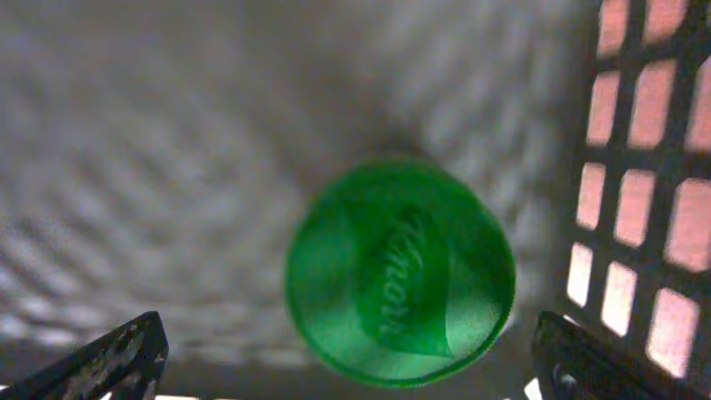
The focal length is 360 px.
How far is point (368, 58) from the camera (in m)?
0.170
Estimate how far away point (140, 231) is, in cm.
19.7
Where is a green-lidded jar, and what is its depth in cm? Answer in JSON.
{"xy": [401, 273], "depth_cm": 10.0}
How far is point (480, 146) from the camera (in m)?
0.175
